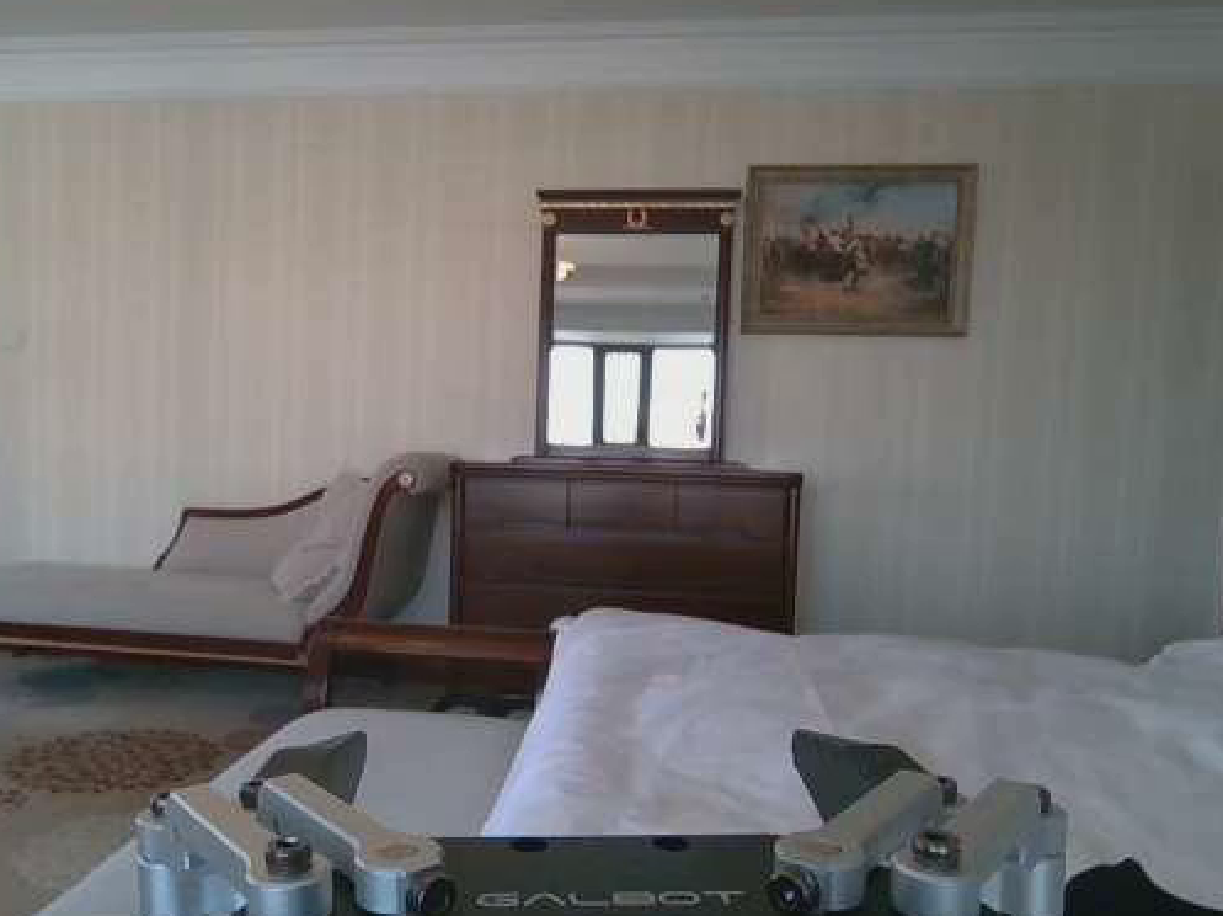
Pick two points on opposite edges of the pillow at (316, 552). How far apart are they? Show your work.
Physical size ≈ 47.7 cm
Edges: (288, 596), (364, 481)
Apparent size = √((364 − 288)² + (596 − 481)²) = 138 px
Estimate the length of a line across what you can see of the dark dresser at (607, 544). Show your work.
Physical size ≈ 112.3 cm
Edges: (454, 541), (796, 549)
Apparent size = √((796 − 454)² + (549 − 541)²) = 342 px
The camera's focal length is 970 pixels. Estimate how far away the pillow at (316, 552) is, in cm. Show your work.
Depth = focal length × physical size ÷ apparent size = 970 × 47.7 ÷ 138 = 335.3 cm
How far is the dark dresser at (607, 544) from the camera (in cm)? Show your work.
Depth = focal length × physical size ÷ apparent size = 970 × 112.3 ÷ 342 = 318.5 cm
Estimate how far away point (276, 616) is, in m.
3.135
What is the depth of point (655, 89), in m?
3.541
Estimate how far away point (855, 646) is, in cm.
150.7
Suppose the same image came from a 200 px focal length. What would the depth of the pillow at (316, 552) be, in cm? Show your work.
Depth = focal length × physical size ÷ apparent size = 200 × 47.7 ÷ 138 = 69.1 cm
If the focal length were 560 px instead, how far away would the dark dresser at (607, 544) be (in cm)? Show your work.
Depth = focal length × physical size ÷ apparent size = 560 × 112.3 ÷ 342 = 183.9 cm
